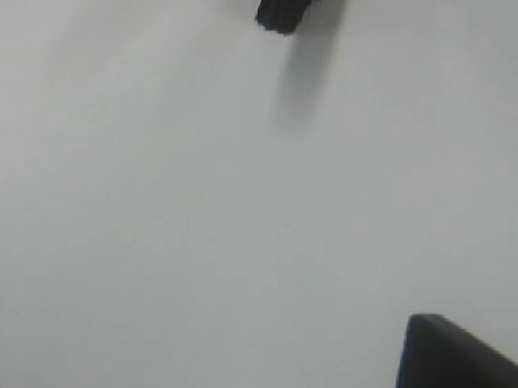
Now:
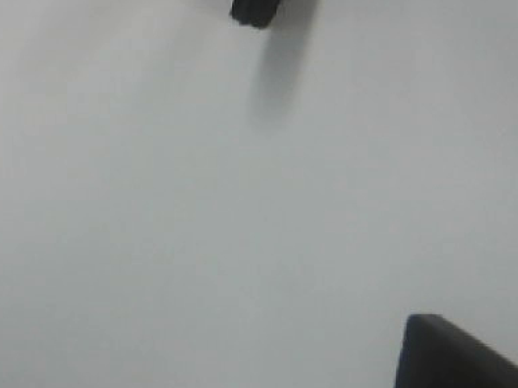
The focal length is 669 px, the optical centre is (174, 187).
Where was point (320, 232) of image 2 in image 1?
[339, 241]
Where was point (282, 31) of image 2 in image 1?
[307, 38]
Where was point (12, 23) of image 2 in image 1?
[39, 20]
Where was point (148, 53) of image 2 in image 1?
[172, 54]
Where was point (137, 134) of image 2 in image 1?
[159, 136]
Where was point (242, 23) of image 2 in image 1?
[267, 28]
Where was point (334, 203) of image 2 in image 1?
[355, 212]
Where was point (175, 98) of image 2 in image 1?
[198, 101]
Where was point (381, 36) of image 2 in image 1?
[407, 47]
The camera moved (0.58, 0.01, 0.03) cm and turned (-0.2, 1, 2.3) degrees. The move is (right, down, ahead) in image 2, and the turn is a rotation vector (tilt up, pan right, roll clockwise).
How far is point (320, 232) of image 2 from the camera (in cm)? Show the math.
In image 1: (339, 241)
Lens distortion: small
Corrected for the turn = (339, 241) rotated by (0.2, -1, -2.3) degrees = (329, 232)
Shift in x = 329 − 320 = 9 px, too small to triangulate
Depth ≈ 40.8 cm
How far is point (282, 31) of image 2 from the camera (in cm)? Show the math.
In image 1: (307, 38)
Lens distortion: small
Corrected for the turn = (307, 38) rotated by (0.2, -1, -2.3) degrees = (289, 31)
Shift in x = 289 − 282 = 7 px, too small to triangulate
Depth ≈ 52.4 cm
